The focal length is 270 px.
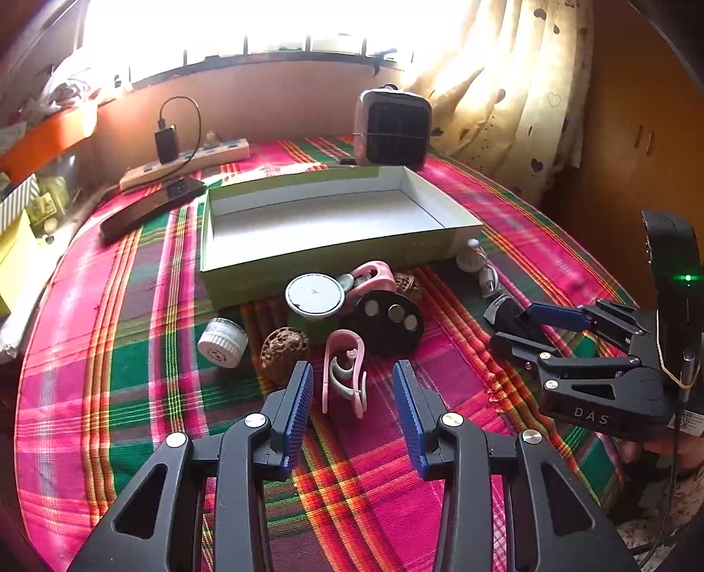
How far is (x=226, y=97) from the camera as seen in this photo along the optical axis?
425mm

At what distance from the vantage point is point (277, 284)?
0.598 feet

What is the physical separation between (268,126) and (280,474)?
0.653 meters

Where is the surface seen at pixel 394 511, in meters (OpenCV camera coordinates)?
(0.021, 0.104, 0.102)

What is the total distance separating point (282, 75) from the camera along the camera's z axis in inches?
17.11

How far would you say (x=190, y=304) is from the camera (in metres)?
0.181

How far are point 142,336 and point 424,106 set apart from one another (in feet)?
1.440

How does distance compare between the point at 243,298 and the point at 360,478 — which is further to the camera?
the point at 243,298

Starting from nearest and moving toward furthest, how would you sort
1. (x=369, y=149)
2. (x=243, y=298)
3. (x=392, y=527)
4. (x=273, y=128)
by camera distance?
1. (x=392, y=527)
2. (x=243, y=298)
3. (x=369, y=149)
4. (x=273, y=128)

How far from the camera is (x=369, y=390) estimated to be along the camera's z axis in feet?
0.492

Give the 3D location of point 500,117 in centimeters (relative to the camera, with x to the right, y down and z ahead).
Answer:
(44.2, -54.4, 58.6)

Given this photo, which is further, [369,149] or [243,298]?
[369,149]

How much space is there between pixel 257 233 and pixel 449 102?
22.64 inches

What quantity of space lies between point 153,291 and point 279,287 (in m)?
0.117

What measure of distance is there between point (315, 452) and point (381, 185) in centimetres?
30.7

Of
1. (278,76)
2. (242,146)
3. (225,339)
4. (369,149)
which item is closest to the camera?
(225,339)

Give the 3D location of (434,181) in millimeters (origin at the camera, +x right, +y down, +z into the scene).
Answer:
(133, -187, 391)

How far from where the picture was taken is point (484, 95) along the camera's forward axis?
1.657 ft

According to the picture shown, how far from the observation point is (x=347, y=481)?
113mm

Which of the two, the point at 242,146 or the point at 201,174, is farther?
the point at 242,146

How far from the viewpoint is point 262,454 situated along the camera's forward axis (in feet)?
0.217

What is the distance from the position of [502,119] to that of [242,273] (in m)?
0.847

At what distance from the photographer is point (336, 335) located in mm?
147
